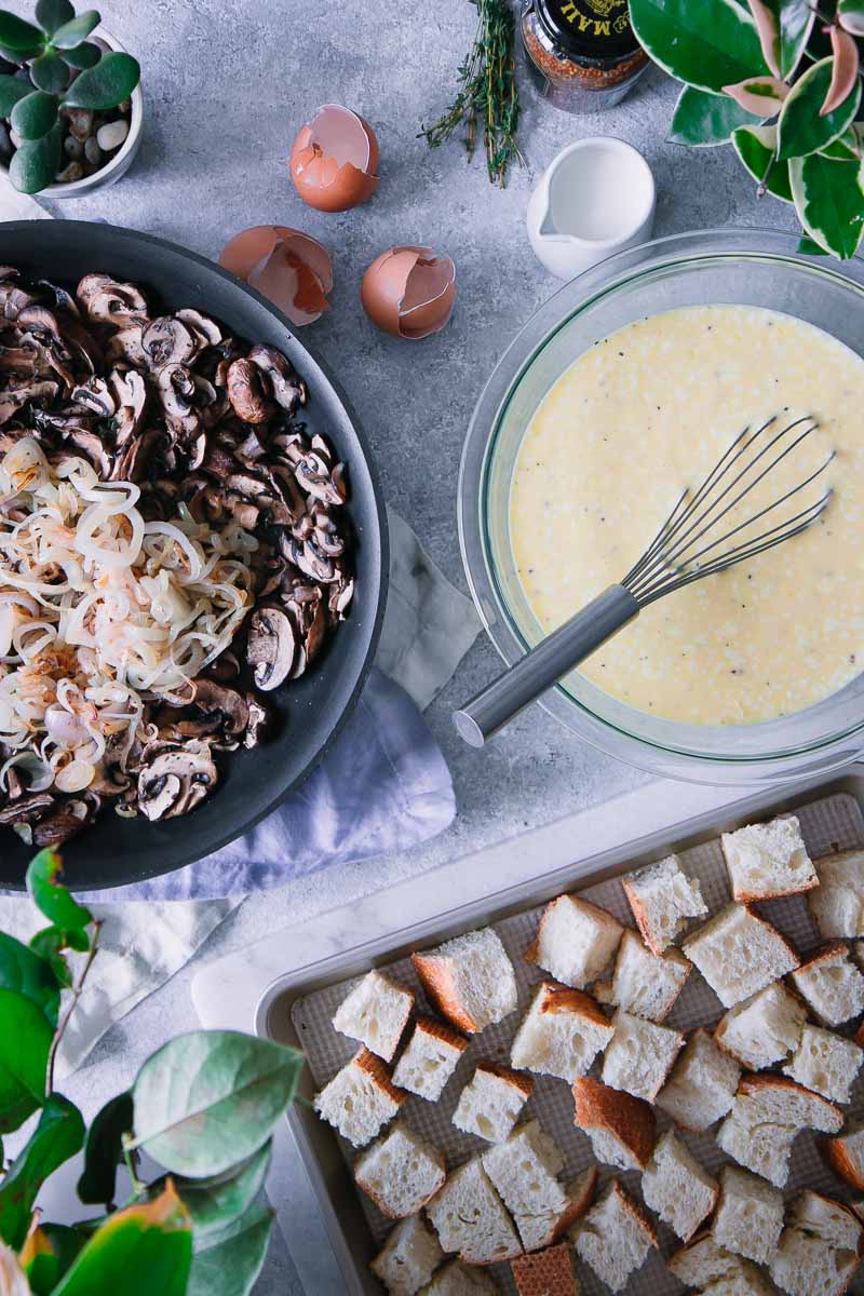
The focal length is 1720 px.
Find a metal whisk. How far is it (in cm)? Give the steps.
Pixel: (661, 568)
Edge pixels: (461, 733), (817, 426)
Size in the image = √((817 − 461)² + (733 − 426)²) = 470 px
Real size ≈ 21.6 cm
Distance = focal length × real size / size in the image = 1720 × 21.6 / 470 = 79.0 cm
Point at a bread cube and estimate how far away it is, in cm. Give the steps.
Pixel: (773, 1123)
Edge pixels: (725, 1151), (820, 1096)
Size in the image = √((820 − 725)² + (1151 − 1096)²) = 110 px
Real size ≈ 5.4 cm
Distance = focal length × real size / size in the image = 1720 × 5.4 / 110 = 84.4 cm
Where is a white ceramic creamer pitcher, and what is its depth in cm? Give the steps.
Pixel: (591, 205)
Edge pixels: (543, 264), (636, 150)
Size in the image = √((636 − 543)² + (264 − 150)²) = 147 px
Real size ≈ 6.9 cm
Distance = focal length × real size / size in the image = 1720 × 6.9 / 147 = 80.7 cm
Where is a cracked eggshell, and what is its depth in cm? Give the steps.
Pixel: (283, 268)
Edge pixels: (234, 238), (328, 302)
Size in the image = √((328 − 234)² + (302 − 238)²) = 114 px
Real size ≈ 5.4 cm
Distance = focal length × real size / size in the image = 1720 × 5.4 / 114 = 81.5 cm
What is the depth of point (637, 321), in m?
0.808
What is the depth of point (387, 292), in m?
0.810
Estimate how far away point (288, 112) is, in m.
0.846
